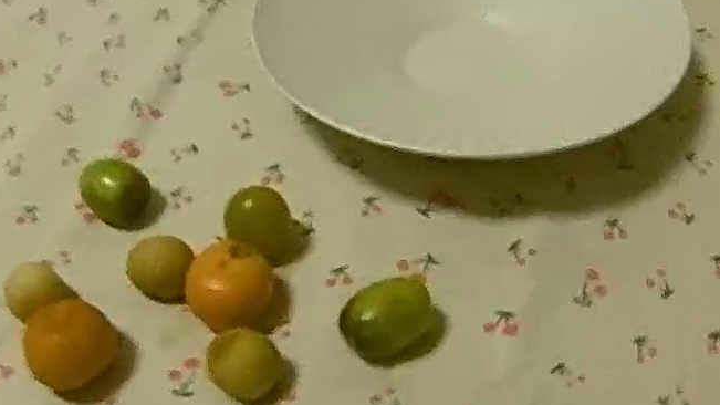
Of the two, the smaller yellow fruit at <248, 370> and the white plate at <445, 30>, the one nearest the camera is the smaller yellow fruit.
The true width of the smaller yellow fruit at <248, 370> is 0.028 m.
